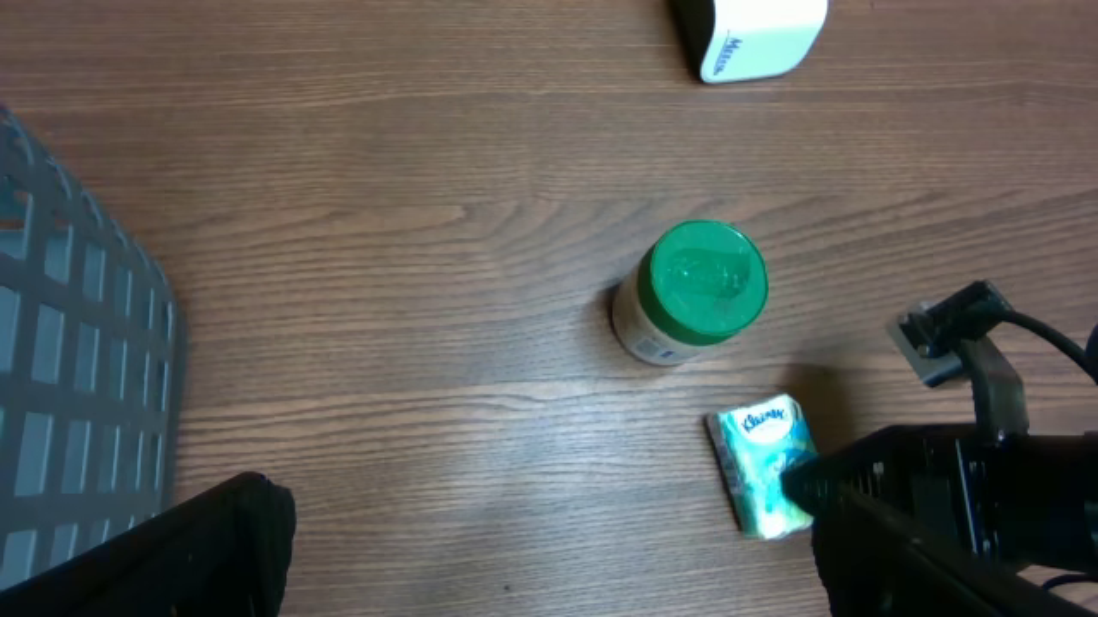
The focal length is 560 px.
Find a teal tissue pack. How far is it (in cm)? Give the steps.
Position in the image: (760, 436)
Edges: (751, 405), (790, 531)
Apparent span = sqrt((790 - 751)^2 + (531 - 405)^2) = 132 px
True span ≈ 7.4 cm
Depth = focal length * true span / apparent span = 560 * 7.4 / 132 = 31.4 cm
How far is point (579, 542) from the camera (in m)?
0.326
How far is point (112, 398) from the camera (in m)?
0.230
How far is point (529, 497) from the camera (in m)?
0.329
